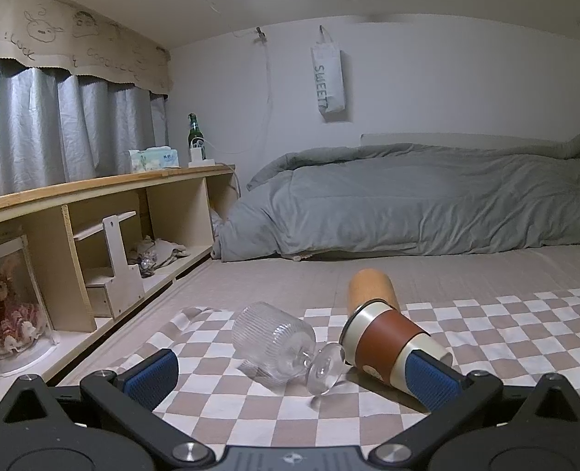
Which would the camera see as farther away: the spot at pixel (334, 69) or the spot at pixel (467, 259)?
the spot at pixel (334, 69)
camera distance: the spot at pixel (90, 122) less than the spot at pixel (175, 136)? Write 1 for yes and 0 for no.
1
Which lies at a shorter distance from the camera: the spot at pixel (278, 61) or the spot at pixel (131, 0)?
the spot at pixel (131, 0)
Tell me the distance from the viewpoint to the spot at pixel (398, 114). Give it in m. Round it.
1.4m
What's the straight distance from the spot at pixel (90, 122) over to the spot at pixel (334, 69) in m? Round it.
0.9m
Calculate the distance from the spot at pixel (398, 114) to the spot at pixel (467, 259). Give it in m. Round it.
0.7m
